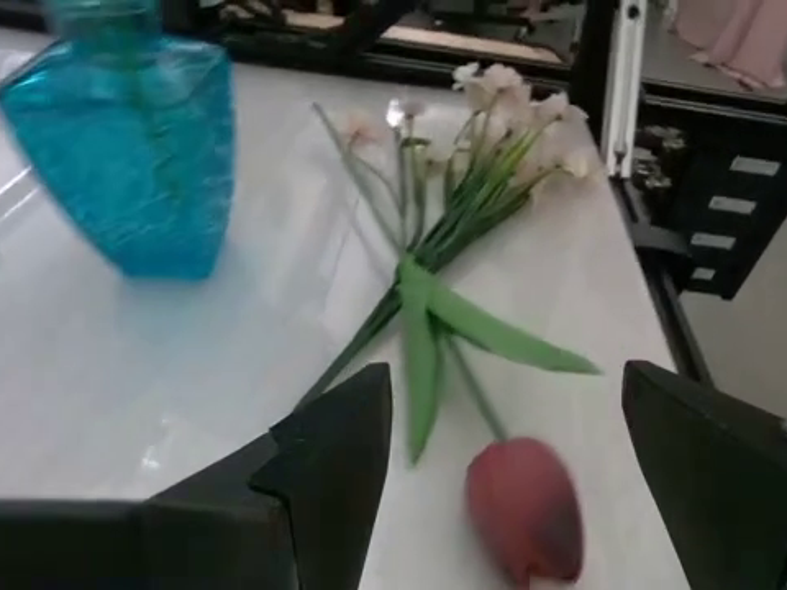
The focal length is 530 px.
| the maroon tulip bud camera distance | 16 centimeters |
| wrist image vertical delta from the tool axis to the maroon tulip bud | down 6 centimeters |
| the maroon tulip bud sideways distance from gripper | right 1 centimeter |
